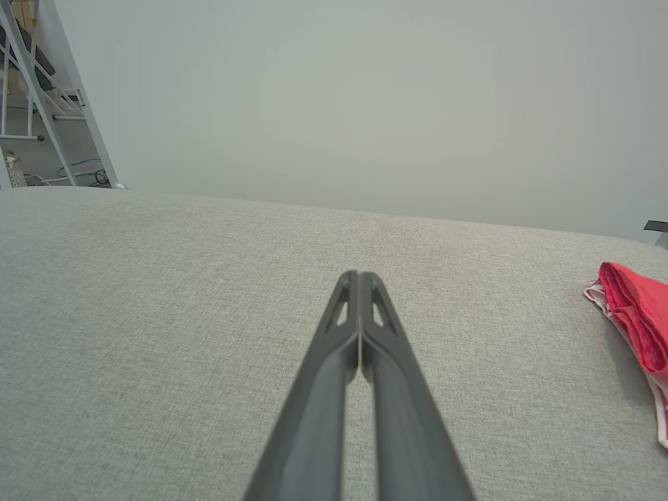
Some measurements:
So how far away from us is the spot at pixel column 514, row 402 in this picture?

Approximately 226 mm.

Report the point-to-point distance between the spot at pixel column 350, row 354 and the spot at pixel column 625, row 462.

234 mm

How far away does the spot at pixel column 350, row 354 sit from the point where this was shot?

Looks like 78 mm.

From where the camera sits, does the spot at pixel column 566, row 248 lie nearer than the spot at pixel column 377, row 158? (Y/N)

Y

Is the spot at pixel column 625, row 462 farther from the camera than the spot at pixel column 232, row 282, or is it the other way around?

My answer is the spot at pixel column 232, row 282.

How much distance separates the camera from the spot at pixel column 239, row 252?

The spot at pixel column 239, row 252 sits about 371 mm away.

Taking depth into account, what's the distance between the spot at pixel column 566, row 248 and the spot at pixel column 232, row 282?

Roughly 384 mm in a straight line.

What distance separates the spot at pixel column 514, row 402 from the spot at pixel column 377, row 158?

Just about 518 mm.

